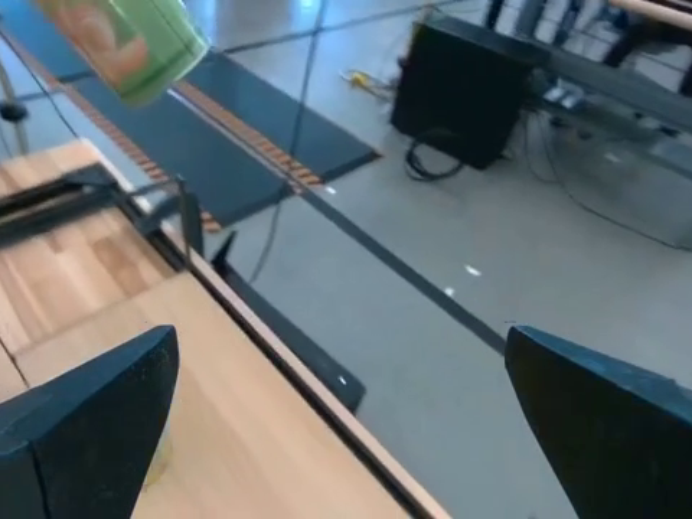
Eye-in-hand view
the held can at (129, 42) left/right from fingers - Left: 4.3 inches.
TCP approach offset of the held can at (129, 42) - 7.6 inches.
